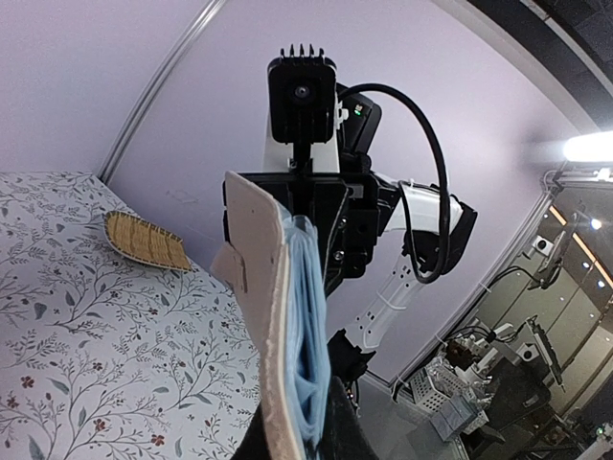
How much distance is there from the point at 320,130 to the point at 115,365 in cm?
40.4

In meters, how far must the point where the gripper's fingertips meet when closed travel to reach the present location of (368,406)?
0.700

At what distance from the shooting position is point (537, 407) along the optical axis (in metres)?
1.284

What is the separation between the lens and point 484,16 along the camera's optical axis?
5.367ft

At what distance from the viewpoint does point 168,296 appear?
584 millimetres

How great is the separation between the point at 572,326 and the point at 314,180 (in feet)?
15.192

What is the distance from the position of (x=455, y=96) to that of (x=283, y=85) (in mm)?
736

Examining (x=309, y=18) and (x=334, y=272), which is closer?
(x=334, y=272)

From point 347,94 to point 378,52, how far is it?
60.8 cm

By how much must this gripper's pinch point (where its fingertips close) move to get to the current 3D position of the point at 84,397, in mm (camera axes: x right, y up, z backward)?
(-258, -151, -194)

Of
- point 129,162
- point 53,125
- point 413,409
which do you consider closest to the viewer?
point 53,125

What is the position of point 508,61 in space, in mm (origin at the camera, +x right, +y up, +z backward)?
(557, 445, -692)

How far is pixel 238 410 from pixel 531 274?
73.1cm

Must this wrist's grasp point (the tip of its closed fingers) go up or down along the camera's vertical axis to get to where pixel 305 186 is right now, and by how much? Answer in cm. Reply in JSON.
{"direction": "up", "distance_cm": 7.5}

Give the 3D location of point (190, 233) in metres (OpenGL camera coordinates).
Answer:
(-0.303, -0.022, -0.837)

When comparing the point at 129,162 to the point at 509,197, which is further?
the point at 129,162

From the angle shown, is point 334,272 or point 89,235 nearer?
point 334,272

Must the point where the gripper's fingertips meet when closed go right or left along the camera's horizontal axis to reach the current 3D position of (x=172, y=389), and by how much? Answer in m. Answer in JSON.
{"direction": "left", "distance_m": 0.186}

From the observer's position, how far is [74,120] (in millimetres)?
606

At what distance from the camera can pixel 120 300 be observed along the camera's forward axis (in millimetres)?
480

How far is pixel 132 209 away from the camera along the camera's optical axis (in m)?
0.848

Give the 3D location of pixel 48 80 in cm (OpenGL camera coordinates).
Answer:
(-50.6, 28.8, -46.5)

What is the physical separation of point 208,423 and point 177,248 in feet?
1.430

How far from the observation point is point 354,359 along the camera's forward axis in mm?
563

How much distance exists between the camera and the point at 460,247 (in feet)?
1.563

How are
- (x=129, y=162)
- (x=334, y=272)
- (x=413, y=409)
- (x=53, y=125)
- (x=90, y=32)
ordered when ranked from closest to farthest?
(x=334, y=272)
(x=90, y=32)
(x=53, y=125)
(x=413, y=409)
(x=129, y=162)

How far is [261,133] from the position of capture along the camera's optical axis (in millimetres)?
784
